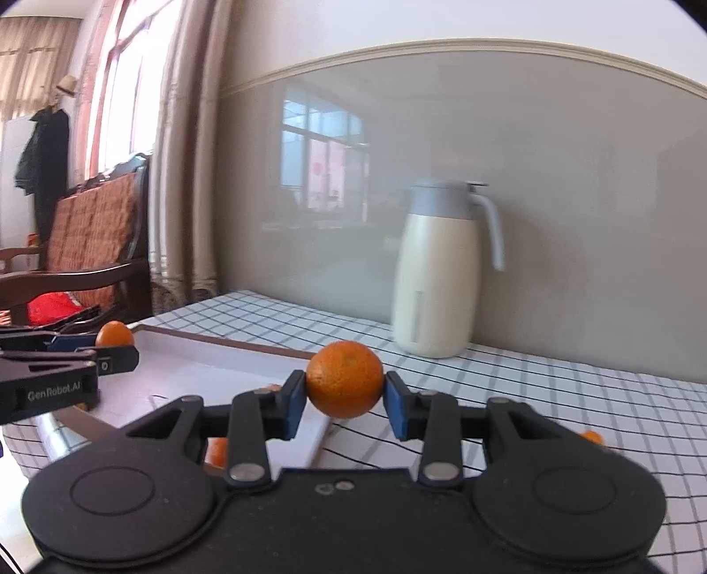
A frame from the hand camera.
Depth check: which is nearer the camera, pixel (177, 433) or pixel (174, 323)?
pixel (177, 433)

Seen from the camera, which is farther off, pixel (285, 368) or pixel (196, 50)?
pixel (196, 50)

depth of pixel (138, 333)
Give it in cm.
roughly 43.3 centimetres

